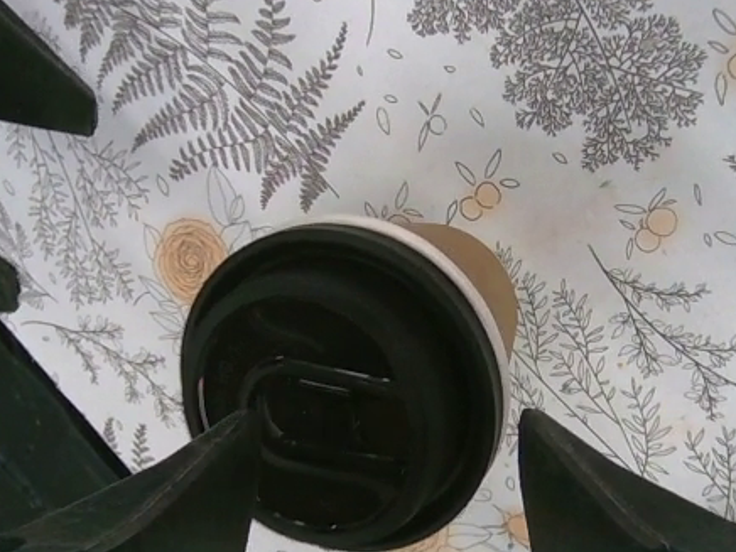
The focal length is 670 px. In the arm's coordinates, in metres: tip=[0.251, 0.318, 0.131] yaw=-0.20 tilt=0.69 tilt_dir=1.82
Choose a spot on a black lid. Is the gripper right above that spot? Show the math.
Black lid: pixel (328, 328)
Spot straight below the gripper: (396, 416)
Gap right in the picture ≈ -0.017 m
Gap up in the picture ≈ 0.019 m
Picture right, in the arm's axes = (cos(yaw), sin(yaw)) = (cos(-0.20), sin(-0.20)) = (0.980, -0.199)
Picture up, in the arm's axes = (-sin(yaw), cos(yaw)) = (0.199, 0.980)
Move = gap right × picture right + gap up × picture up = -0.017 × (0.980, -0.199) + 0.019 × (0.199, 0.980) = (-0.013, 0.022) m
New position = tip + move = (0.251, 0.318) + (-0.013, 0.022) = (0.238, 0.340) m
Length of the move = √((-0.013)² + 0.022²) = 0.026 m
Lined up (within 0.02 m)? 0.026 ≥ 0.02, so no
